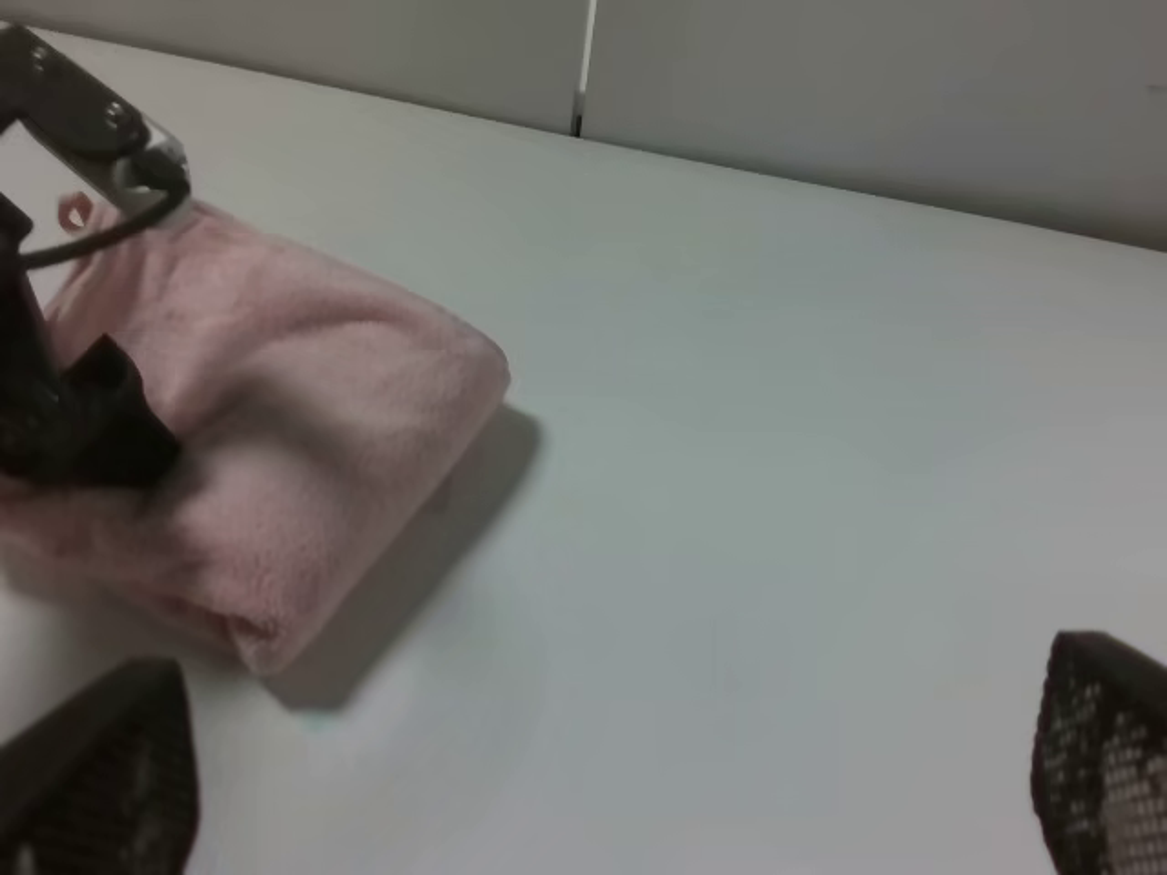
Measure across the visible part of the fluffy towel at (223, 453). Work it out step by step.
Actual span ~ 15.7 cm
Opposite edges: (146, 605), (323, 258)
Span in the image = sqrt((323 - 146)**2 + (605 - 258)**2) = 390 px
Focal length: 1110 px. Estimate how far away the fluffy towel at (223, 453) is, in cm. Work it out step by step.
Depth = focal length * actual span / span in the image = 1110 * 15.7 / 390 = 44.7 cm
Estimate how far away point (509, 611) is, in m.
0.440
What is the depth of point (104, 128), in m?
0.317
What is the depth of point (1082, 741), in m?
0.100
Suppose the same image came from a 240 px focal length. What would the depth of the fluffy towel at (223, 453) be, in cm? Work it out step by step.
Depth = focal length * actual span / span in the image = 240 * 15.7 / 390 = 9.7 cm
